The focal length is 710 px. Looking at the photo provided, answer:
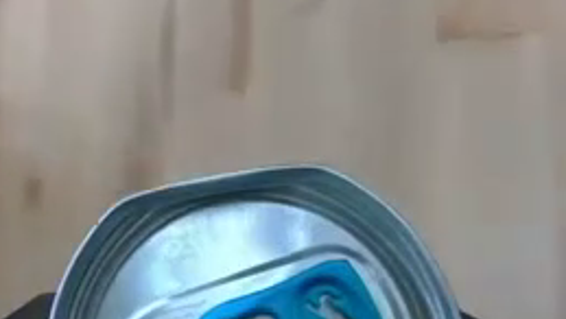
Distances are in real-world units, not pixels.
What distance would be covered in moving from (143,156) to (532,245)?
187 millimetres

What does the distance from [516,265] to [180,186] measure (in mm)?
232

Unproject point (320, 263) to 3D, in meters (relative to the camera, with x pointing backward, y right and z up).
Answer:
(-0.092, 0.004, -0.013)

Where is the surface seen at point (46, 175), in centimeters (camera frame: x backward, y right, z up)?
(-38.1, -13.2, -0.9)

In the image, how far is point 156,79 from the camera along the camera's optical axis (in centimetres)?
37.5

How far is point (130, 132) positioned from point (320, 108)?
102 millimetres

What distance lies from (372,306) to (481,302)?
223mm

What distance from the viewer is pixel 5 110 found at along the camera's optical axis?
40.2 cm

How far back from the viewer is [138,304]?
0.297 ft

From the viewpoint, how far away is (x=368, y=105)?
0.335m

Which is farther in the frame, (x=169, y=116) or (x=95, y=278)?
(x=169, y=116)

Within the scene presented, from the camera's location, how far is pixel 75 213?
0.368m

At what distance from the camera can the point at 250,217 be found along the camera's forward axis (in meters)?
0.095

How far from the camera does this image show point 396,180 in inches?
12.67

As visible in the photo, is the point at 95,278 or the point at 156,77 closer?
the point at 95,278

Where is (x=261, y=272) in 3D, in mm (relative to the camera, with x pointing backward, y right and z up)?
(-92, -3, -15)

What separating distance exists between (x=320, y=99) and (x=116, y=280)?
258 mm

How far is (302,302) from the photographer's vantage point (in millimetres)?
90

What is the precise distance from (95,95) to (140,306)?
31.2 cm

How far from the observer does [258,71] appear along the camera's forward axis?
357mm
